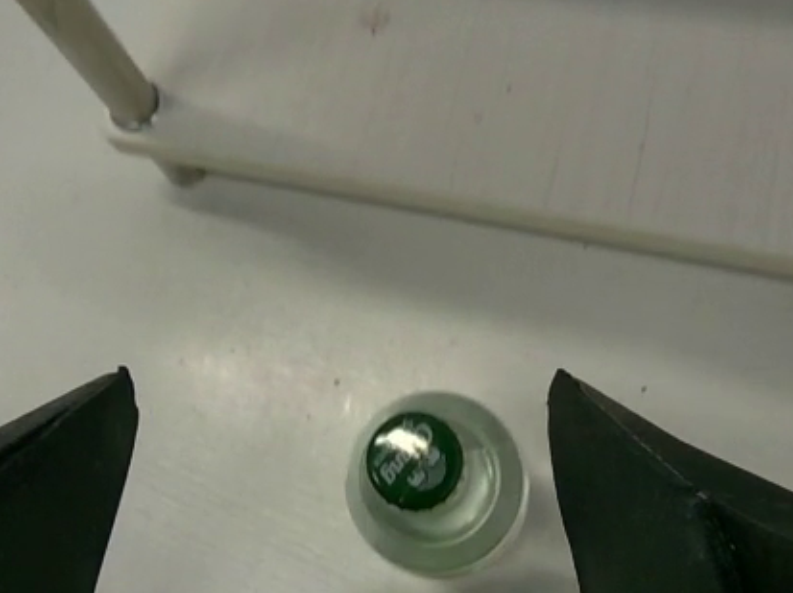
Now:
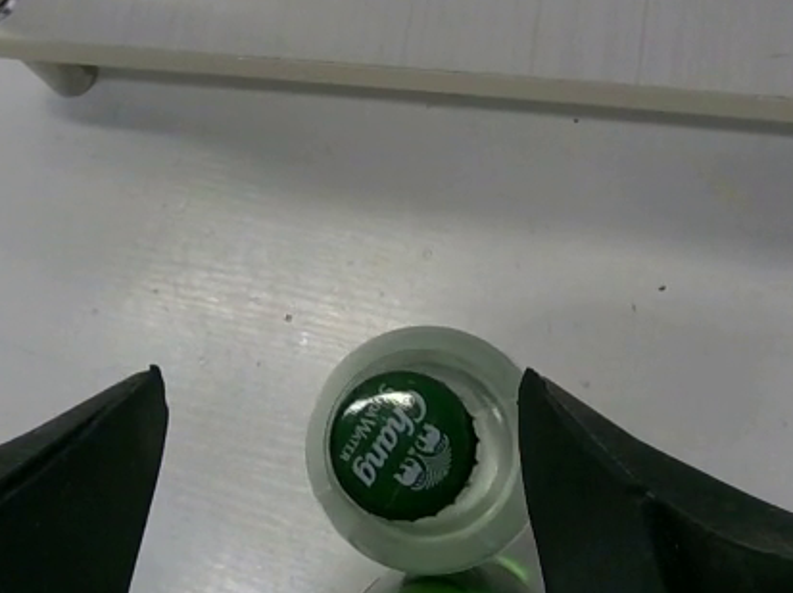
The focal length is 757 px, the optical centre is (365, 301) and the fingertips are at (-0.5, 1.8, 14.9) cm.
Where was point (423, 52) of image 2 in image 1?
[464, 186]
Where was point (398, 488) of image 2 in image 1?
[408, 488]
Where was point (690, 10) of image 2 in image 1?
[671, 174]
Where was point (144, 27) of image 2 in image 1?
[253, 145]
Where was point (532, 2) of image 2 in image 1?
[551, 156]
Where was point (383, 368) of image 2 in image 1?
[407, 410]
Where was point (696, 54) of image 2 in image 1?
[672, 207]
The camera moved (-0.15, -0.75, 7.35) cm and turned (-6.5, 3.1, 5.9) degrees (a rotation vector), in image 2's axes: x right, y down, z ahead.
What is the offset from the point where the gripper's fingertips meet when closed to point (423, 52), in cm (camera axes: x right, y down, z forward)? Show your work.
Same point in image 1: (464, 186)
Lens distortion: small
Without the rotation = (464, 186) rotated by (6.5, -3.1, -5.9) degrees = (408, 89)
Disparity in y = 89 - 52 = 37 px
Pixels from centre = 89 - 301 = -212 px
Depth = (focal length · move down - pixels from centre · move ahead) / disparity = (757 · (-0.75) - (-212) · 7.35) / 37 = (-567.75 - (-1558.2)) / 37 = 990.45 / 37 = 26.8 cm
Right of the camera = (x - centre x) · depth / focal length = (423 - 365) · 26.8 / 757 = 2.1 cm
Down from the camera = (y - centre y) · depth / focal length = (52 - 301) · 26.8 / 757 = -8.8 cm
From the fingertips = (right, down, depth) - fingertips = (2.1, -8.8, 26.8) - (-0.5, 1.8, 14.9) = (2.6, -10.6, 11.9) cm
Would the fingertips close on that exact spot? no
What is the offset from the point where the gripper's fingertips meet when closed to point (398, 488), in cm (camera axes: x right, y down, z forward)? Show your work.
Same point in image 1: (408, 488)
Lens distortion: small
Without the rotation = (408, 488) rotated by (6.5, -3.1, -5.9) degrees = (381, 396)
Disparity in y = 396 - 488 = -92 px
Pixels from centre = 396 - 301 = 95 px
Depth = (focal length · move down - pixels from centre · move ahead) / disparity = (757 · (-0.75) - 95 · 7.35) / (-92) = (-567.75 - 698.25) / (-92) = -1266 / (-92) = 13.8 cm
Right of the camera = (x - centre x) · depth / focal length = (398 - 365) · 13.8 / 757 = 0.6 cm
Down from the camera = (y - centre y) · depth / focal length = (488 - 301) · 13.8 / 757 = 3.4 cm
From the fingertips = (right, down, depth) - fingertips = (0.6, 3.4, 13.8) - (-0.5, 1.8, 14.9) = (1.1, 1.6, -1.1) cm
Would the fingertips close on that exact spot? yes
